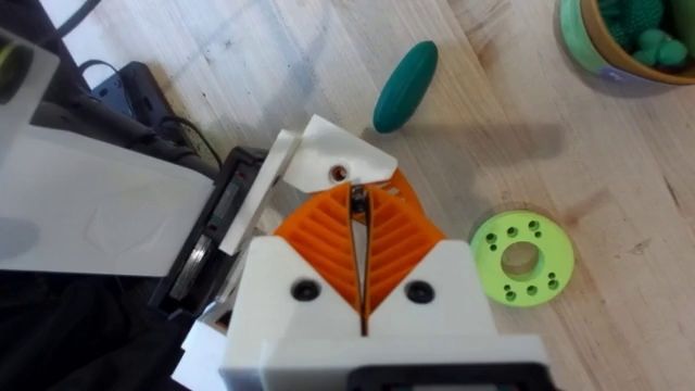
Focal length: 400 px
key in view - nope
estimated depth of the surface at (566, 217) - 0.364m
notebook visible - nope
